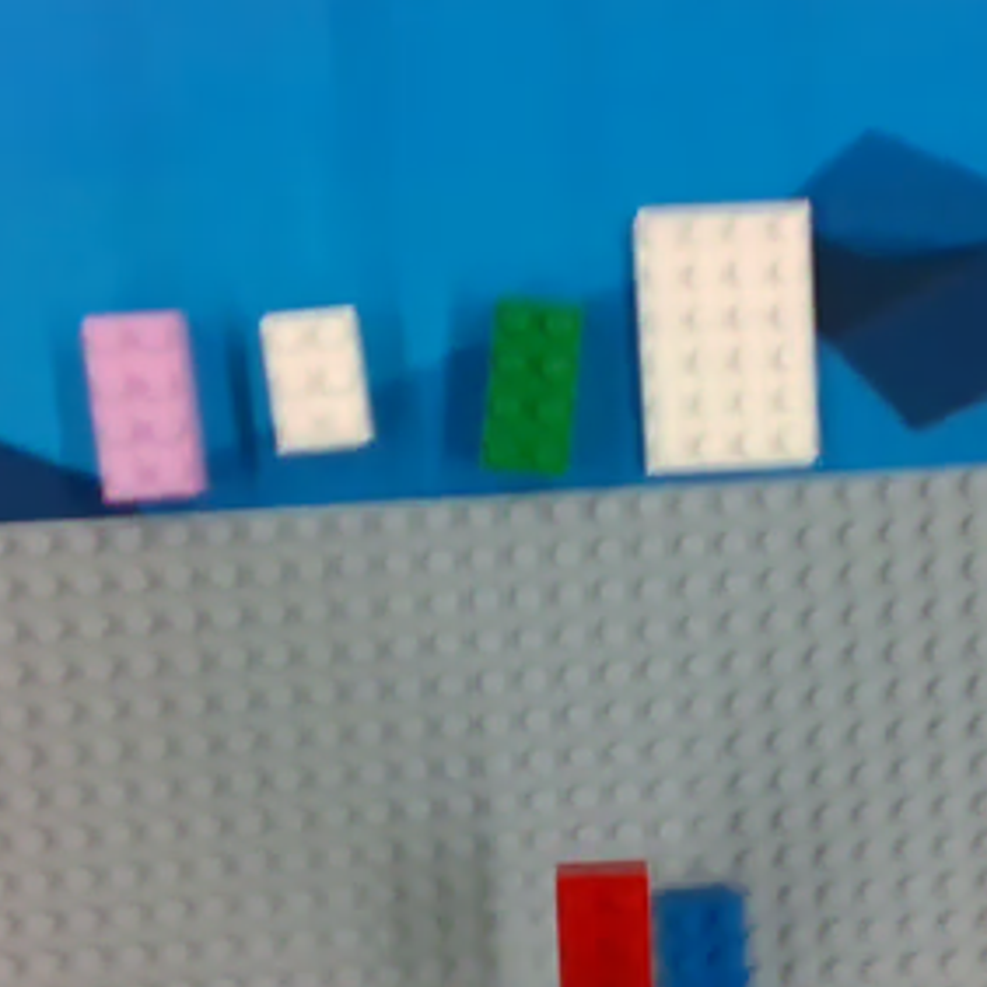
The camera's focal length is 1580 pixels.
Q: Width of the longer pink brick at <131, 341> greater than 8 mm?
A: Yes
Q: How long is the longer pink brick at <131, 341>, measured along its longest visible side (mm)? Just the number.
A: 33
